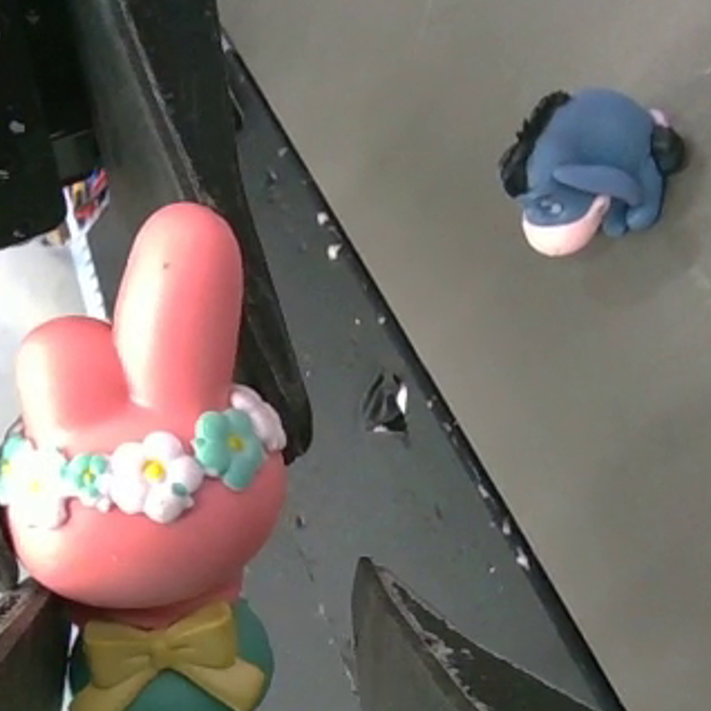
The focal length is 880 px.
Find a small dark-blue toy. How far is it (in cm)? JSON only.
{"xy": [589, 164], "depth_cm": 20.3}
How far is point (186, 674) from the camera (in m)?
0.133
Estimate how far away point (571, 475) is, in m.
0.220
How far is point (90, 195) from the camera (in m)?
0.436
